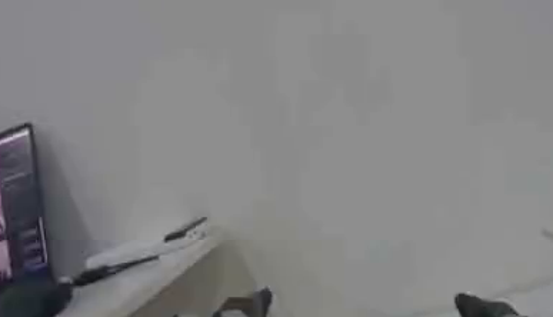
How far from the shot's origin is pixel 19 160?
2.608 ft

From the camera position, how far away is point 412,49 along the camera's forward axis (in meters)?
0.63

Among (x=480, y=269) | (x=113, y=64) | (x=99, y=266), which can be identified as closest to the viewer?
(x=480, y=269)

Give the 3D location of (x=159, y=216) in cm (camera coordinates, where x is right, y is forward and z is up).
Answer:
(-18.1, 77.1, -9.2)

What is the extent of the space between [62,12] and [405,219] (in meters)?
0.62

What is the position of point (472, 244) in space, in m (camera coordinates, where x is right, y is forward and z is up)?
(0.274, 0.623, -0.120)

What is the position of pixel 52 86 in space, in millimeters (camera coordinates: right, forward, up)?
(-352, 812, 114)

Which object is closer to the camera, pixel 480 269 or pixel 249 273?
pixel 480 269

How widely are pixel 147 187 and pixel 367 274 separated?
14.53 inches

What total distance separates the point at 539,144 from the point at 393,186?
0.663 feet

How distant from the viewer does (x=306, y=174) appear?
69.1 centimetres

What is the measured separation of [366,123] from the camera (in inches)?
25.84

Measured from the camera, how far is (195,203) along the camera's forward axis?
75.0cm

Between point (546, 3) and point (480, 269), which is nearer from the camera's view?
point (546, 3)

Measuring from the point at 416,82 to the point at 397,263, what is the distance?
0.26 meters

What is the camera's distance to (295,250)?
0.71 metres

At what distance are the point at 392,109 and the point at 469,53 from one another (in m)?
0.12

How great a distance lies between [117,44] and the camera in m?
0.77

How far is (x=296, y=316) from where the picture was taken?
71.4cm

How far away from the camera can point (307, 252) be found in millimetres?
700

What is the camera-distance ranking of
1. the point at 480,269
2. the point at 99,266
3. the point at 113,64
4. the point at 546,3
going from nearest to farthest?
the point at 546,3
the point at 480,269
the point at 99,266
the point at 113,64

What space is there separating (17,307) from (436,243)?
0.51 meters

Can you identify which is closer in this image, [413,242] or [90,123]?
[413,242]
